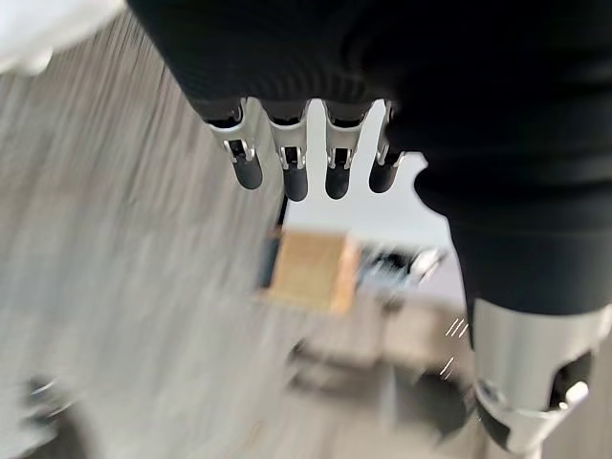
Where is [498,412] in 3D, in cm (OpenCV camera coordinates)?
(6.1, 5.4, 9.8)

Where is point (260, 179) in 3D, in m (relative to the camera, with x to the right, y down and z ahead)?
(-0.029, -0.037, 0.164)

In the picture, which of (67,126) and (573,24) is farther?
(67,126)

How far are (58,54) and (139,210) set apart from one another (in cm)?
35.1

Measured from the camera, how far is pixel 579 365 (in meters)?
0.08

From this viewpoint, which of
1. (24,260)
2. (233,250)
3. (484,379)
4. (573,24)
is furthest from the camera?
(233,250)

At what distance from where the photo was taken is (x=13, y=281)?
1.760ft

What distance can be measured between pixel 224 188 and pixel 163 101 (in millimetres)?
339

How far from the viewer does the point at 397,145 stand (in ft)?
0.23

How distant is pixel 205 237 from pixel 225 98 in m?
0.99

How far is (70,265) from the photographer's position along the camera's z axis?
629 mm

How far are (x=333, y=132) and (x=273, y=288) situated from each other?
1.12m

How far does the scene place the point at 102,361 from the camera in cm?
70.4

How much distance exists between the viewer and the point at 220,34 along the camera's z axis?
2.39 inches

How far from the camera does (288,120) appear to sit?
12.7cm

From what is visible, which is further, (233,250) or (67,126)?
(233,250)

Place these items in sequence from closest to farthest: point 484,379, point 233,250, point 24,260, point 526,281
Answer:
point 526,281 → point 484,379 → point 24,260 → point 233,250

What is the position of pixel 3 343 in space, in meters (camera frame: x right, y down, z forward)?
(-0.546, 0.172, 0.523)

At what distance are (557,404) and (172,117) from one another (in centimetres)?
100.5

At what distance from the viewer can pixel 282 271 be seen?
4.014 ft

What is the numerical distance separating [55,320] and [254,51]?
30.18 inches

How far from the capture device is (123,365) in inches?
29.88

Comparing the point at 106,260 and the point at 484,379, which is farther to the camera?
the point at 106,260
